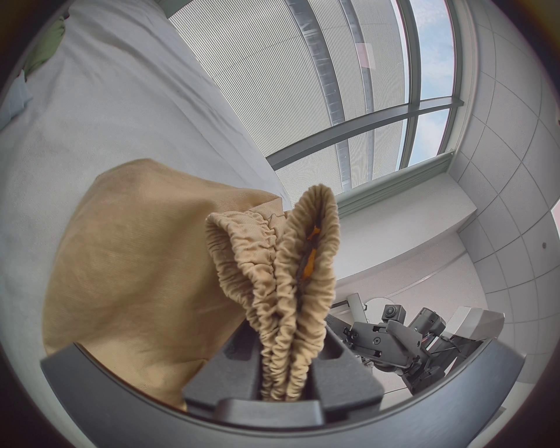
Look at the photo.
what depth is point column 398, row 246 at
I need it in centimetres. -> 159.3
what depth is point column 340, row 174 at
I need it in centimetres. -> 153.9
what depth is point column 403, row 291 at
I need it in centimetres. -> 186.2
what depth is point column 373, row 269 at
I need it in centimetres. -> 180.4
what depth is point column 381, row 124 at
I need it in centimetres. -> 106.9
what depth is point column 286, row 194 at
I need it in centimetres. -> 144.0
